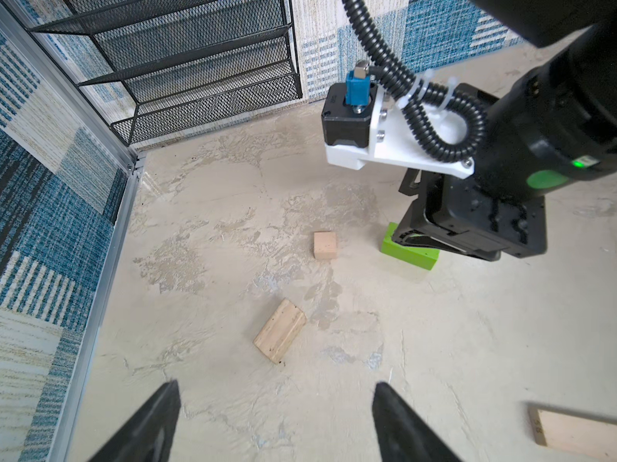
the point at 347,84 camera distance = 6.1 inches
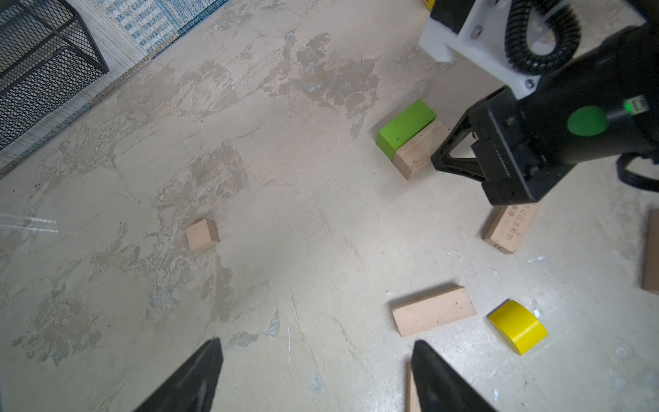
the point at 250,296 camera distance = 10.9 inches
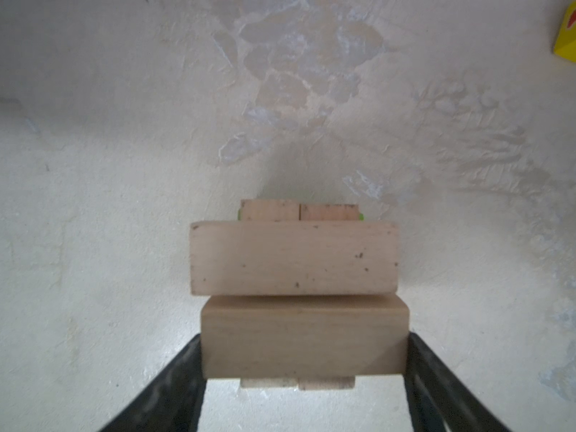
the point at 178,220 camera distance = 5.8 inches
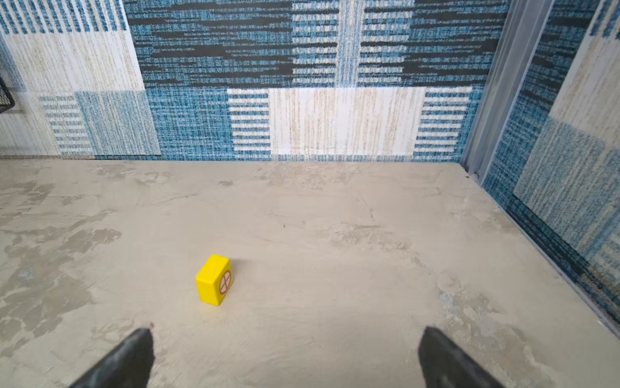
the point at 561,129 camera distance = 14.0 inches
